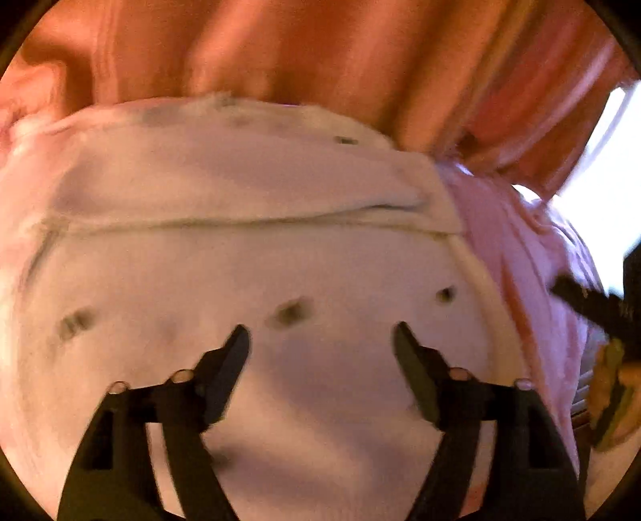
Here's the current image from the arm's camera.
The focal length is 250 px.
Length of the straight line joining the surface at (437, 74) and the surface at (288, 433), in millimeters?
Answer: 492 mm.
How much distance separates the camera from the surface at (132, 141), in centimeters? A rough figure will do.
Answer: 23 cm.
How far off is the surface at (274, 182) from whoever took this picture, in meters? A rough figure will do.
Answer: 0.25 m.
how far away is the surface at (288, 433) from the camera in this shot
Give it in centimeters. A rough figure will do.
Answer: 14 cm.
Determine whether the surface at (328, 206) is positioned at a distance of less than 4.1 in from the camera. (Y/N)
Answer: N.
